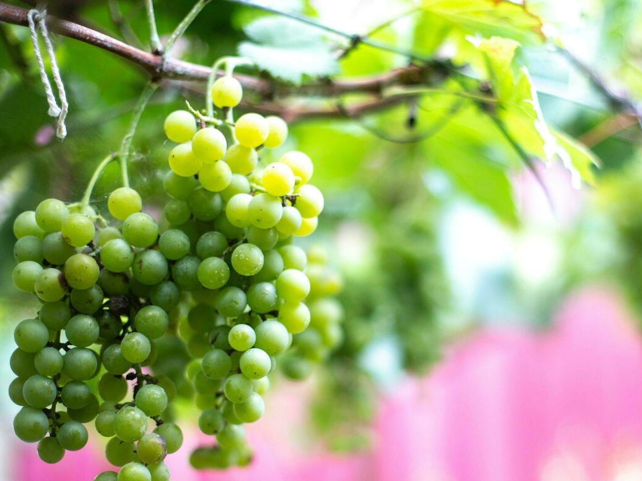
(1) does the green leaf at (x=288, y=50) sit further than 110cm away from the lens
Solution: No
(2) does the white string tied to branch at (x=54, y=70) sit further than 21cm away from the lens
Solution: Yes
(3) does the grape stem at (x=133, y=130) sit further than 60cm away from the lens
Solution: No
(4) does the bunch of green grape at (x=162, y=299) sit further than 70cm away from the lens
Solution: No
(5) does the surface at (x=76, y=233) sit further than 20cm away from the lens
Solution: Yes
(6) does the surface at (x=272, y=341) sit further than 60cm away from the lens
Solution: No
